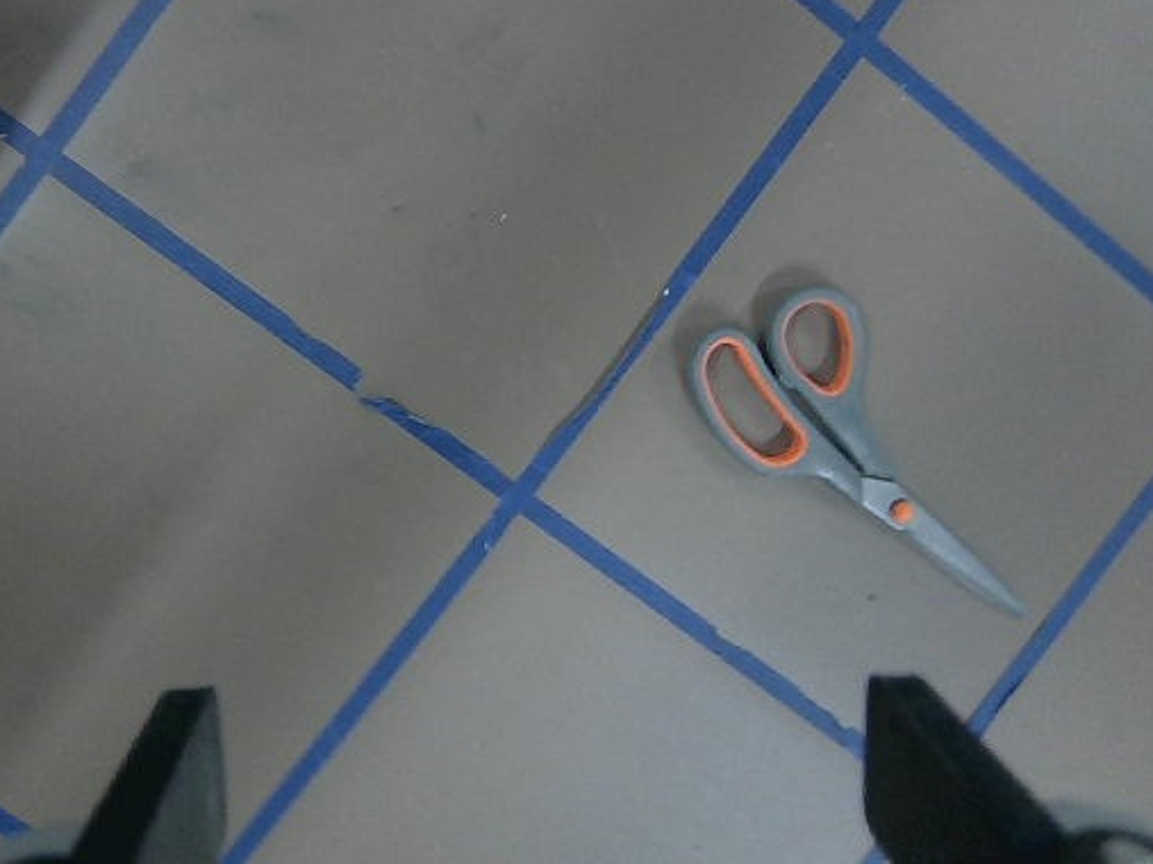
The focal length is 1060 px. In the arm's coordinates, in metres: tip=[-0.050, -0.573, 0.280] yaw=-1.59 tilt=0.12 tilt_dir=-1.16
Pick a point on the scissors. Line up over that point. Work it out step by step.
Scissors: at (824, 442)
Going straight down, the gripper lands at: (418, 427)
Offset right in the image ≈ 0.170 m
Offset up in the image ≈ -0.012 m
Image right, in the arm's axes = (cos(yaw), sin(yaw)) = (cos(-1.59), sin(-1.59)) = (-0.019, -1.000)
Image up, in the arm's axes = (-sin(yaw), cos(yaw)) = (1.000, -0.019)
Move = offset right * image right + offset up * image up = 0.170 * (-0.019, -1.000) + (-0.012) * (1.000, -0.019) = (-0.015, -0.170) m
Goal = tip + move = (-0.050, -0.573) + (-0.015, -0.170) = (-0.065, -0.743) m
Distance to move = sqrt((-0.015)^2 + (-0.170)^2) = 0.171 m
Already lined up (within 0.02 m)? 0.171 >= 0.02, so no
